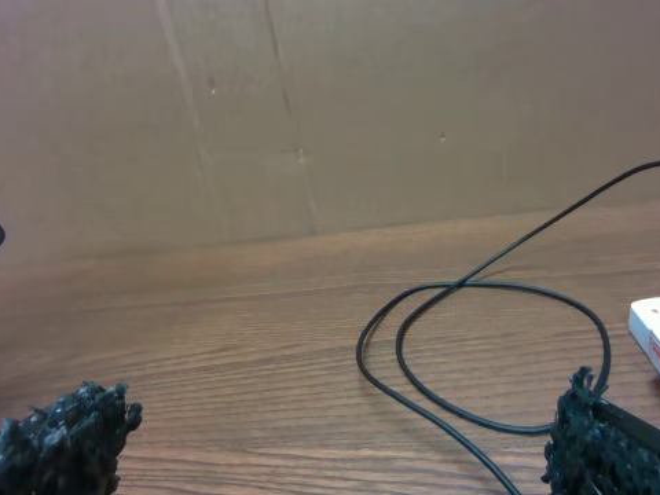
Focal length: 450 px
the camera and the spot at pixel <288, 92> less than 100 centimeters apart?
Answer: yes
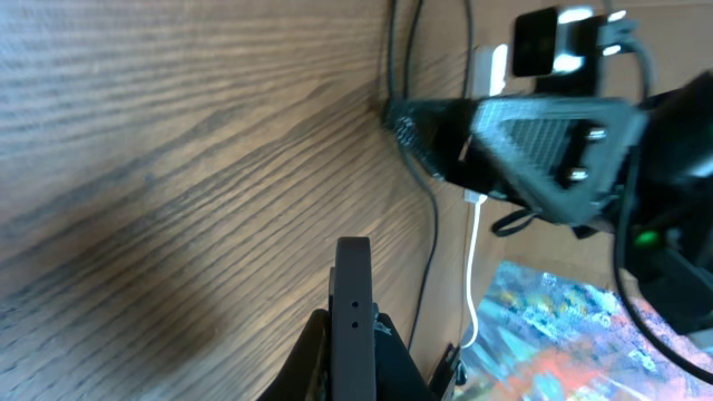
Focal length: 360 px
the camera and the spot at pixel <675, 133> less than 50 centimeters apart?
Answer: yes
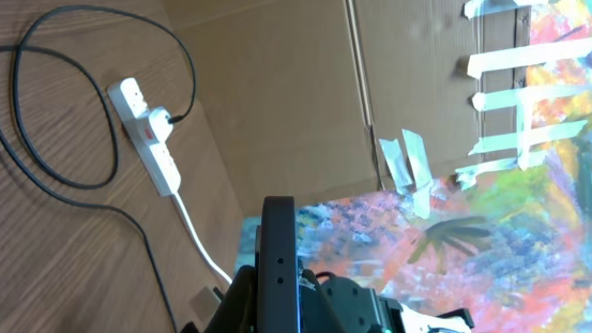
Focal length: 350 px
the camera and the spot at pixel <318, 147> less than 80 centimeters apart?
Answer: no
